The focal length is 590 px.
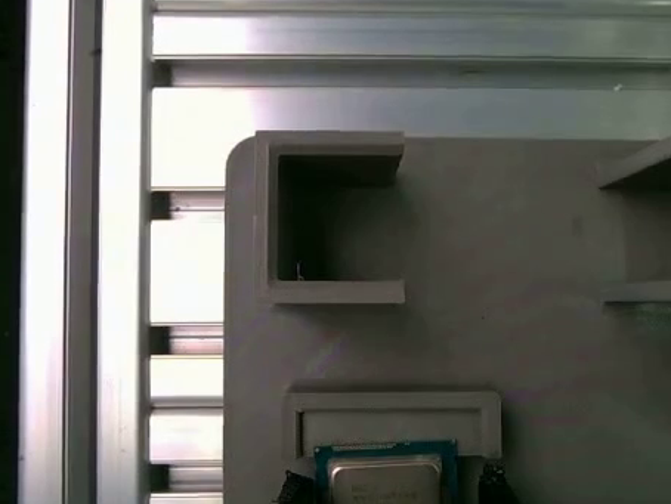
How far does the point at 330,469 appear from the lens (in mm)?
150

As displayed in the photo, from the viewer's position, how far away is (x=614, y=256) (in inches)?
6.52

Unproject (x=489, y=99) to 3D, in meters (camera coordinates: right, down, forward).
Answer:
(0.047, -0.046, 0.177)

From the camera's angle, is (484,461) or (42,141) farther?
(42,141)

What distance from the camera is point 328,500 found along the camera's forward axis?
0.487 feet

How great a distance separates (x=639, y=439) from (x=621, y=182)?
74 mm

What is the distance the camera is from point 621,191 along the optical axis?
0.547 feet

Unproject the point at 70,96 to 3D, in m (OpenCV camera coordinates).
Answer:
(-0.080, -0.047, 0.180)

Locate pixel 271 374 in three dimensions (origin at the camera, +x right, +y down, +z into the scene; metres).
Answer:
(-0.018, 0.035, 0.166)

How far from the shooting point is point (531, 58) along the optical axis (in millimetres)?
178

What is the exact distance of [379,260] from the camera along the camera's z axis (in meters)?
0.17

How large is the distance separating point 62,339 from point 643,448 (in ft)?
0.56

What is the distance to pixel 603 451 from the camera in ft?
0.53

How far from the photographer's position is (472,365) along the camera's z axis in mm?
164

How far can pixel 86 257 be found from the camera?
0.581 feet

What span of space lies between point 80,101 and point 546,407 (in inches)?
6.49

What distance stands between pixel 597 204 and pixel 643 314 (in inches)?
1.35

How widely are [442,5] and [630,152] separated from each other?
0.237 feet

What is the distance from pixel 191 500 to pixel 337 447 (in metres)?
0.05

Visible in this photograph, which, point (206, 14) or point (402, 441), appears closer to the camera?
point (402, 441)
